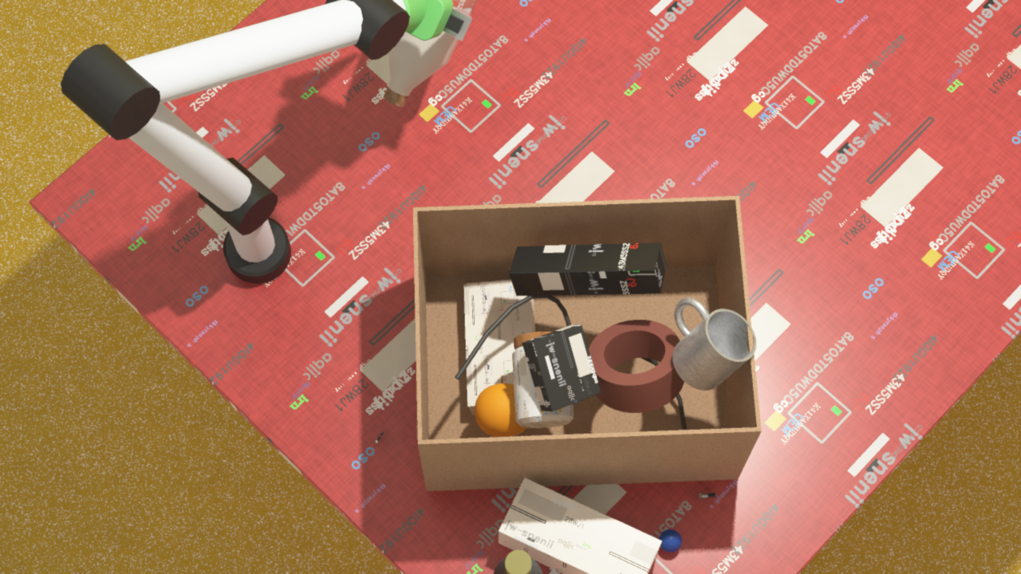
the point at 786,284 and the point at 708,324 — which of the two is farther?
the point at 786,284

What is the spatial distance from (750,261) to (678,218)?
0.202 m

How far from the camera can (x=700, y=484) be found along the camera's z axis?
86.38 inches

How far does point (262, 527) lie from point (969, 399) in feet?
4.187

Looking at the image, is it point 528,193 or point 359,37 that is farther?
point 528,193

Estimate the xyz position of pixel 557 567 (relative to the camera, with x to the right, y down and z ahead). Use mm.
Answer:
(58, 350, 2134)

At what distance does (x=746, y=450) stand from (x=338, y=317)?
22.68 inches

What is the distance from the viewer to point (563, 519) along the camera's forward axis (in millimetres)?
2108

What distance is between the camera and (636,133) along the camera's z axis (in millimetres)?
2373

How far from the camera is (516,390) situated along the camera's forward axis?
6.859ft

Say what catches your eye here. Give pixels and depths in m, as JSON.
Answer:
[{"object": "box", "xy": [561, 367], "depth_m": 2.044}, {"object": "mug", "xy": [711, 346], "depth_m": 1.997}]

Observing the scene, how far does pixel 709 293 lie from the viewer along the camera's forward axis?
2.285m

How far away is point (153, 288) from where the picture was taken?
229.1 centimetres

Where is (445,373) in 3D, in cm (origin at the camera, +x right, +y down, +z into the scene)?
(-8.5, 11.4, 224.5)

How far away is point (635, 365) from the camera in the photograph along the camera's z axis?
7.377 ft

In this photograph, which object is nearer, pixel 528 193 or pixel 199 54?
pixel 199 54

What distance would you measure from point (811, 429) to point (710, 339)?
11.72 inches

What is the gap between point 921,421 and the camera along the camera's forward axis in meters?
2.224
